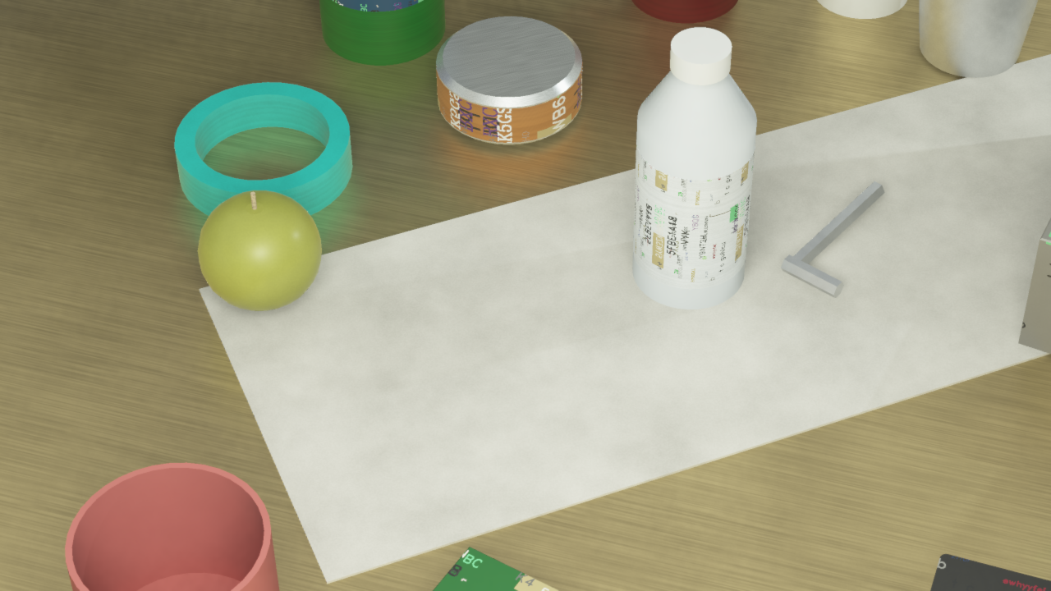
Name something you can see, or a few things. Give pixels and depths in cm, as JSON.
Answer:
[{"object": "bottle", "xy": [694, 177], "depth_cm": 109.4}, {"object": "hex key", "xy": [825, 238], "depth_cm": 118.5}]

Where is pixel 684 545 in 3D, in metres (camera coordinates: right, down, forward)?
(0.076, 0.120, 1.043)

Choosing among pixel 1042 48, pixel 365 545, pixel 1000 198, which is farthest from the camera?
pixel 1042 48

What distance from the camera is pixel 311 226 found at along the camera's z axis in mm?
1141

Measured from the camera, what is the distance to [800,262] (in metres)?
1.17

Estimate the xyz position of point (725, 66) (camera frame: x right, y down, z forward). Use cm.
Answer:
(9.8, -11.2, 107.2)

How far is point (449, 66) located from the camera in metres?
1.26

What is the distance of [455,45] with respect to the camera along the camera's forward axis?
127.1 cm

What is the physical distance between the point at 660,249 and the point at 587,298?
0.177 ft

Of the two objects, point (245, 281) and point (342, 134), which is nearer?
point (245, 281)

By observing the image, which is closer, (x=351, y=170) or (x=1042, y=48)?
(x=351, y=170)

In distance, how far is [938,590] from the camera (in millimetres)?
1020

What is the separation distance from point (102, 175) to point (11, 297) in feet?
0.35

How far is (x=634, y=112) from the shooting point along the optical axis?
1281mm

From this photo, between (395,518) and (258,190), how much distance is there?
0.767ft

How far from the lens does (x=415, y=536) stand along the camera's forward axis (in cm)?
104.6

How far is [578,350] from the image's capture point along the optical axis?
1.14m

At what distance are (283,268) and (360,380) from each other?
0.07 meters
